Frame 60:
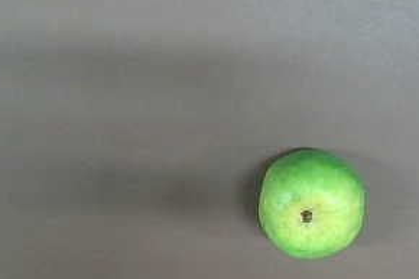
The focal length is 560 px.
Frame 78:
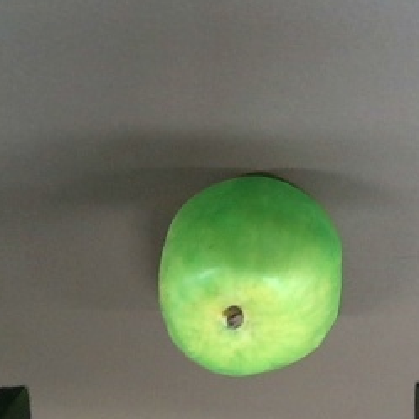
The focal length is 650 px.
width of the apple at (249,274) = 74 millimeters.
